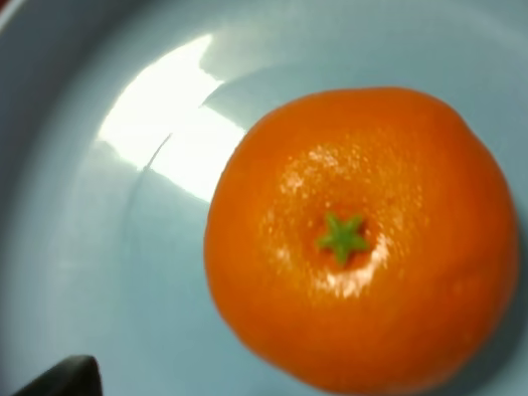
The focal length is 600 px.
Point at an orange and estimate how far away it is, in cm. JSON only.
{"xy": [361, 254], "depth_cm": 12.6}
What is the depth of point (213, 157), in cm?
18.6
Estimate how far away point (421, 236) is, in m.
0.123
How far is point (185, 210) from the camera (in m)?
0.186
